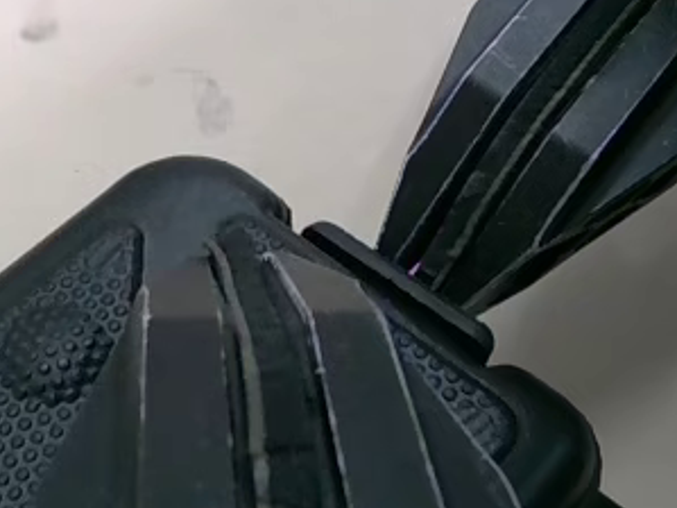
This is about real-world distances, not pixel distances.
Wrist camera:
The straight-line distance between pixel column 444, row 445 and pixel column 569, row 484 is 4.1 cm.
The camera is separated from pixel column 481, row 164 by 12.1 cm.
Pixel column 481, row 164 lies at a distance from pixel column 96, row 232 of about 5.2 cm.
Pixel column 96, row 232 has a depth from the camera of 11.0 cm.
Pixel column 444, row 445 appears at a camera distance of 6.6 cm.
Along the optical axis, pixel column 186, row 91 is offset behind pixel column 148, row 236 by 10.1 cm.
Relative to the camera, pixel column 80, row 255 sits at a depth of 10.6 cm.
